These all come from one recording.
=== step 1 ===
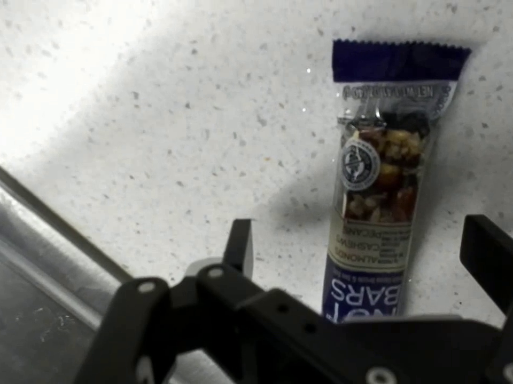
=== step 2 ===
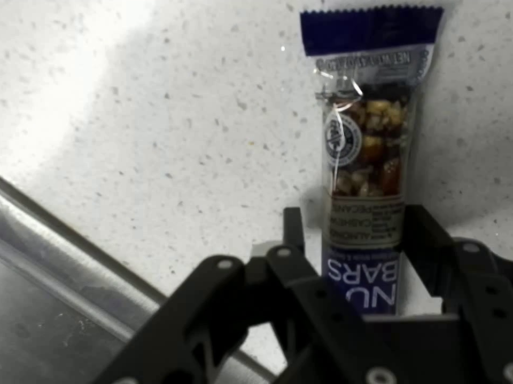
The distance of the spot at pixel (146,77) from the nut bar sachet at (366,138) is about 4in.
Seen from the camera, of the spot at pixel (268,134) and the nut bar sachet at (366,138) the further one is the spot at pixel (268,134).
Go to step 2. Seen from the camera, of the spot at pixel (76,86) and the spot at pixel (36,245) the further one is the spot at pixel (36,245).
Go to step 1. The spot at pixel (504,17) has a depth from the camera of 5in.
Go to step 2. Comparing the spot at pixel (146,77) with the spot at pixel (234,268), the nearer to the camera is the spot at pixel (234,268).
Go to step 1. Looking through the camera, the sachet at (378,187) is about 6in away.
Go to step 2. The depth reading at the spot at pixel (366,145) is 5in.
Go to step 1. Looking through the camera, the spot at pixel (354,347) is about 3in away.
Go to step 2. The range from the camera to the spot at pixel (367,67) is 5in.
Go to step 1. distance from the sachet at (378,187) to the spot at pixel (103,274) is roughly 6in
